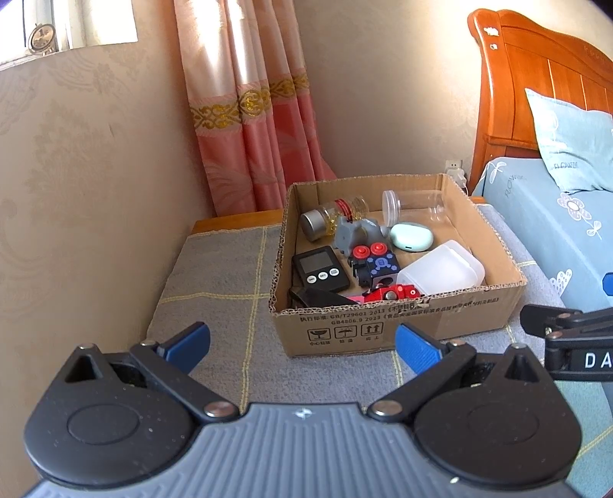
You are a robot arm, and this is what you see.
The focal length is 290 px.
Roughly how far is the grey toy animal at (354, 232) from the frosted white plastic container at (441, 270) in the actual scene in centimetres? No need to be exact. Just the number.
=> 11
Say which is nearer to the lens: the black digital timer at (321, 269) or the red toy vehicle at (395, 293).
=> red toy vehicle
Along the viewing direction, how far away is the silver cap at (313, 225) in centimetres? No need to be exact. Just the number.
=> 37
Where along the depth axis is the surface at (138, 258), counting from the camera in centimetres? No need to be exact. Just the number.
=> 34
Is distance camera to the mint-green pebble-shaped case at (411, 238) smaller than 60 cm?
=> Yep.
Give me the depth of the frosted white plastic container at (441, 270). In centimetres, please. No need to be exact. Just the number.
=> 28
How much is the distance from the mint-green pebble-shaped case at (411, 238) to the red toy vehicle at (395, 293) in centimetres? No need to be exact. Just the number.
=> 14
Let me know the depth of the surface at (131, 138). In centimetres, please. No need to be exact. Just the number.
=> 33
